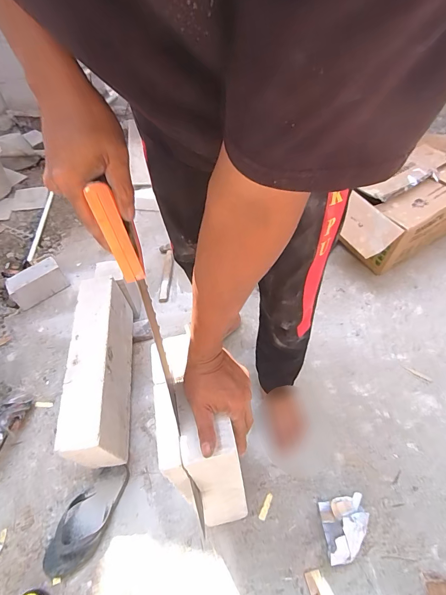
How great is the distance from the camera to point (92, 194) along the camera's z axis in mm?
303

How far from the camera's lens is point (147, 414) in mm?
964

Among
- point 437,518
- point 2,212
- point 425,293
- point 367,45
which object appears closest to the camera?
point 367,45

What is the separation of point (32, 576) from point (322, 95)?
1046 mm

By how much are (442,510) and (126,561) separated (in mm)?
724

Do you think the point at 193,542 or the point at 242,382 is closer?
the point at 242,382

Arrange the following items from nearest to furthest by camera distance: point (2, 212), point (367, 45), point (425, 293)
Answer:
point (367, 45) → point (425, 293) → point (2, 212)

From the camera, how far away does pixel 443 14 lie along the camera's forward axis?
146 mm

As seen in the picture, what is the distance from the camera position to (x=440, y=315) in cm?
109.8

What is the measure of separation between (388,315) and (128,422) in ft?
2.904

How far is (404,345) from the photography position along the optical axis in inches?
40.89

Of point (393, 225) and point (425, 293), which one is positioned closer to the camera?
point (393, 225)

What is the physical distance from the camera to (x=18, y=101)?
212.6 cm

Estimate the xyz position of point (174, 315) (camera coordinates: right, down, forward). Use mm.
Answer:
(-175, 65, 1197)

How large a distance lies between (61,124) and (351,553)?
2.875 feet

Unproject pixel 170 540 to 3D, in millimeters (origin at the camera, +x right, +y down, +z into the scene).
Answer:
(-123, 561, 775)

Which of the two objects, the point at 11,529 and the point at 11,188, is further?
the point at 11,188

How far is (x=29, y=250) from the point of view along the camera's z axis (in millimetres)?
1488

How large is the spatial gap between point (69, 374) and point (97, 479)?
283 mm

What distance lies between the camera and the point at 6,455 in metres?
0.913

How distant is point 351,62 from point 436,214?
44.10 inches

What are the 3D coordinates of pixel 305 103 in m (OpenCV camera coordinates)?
(0.045, -0.106, 0.182)

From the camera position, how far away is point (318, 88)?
173mm
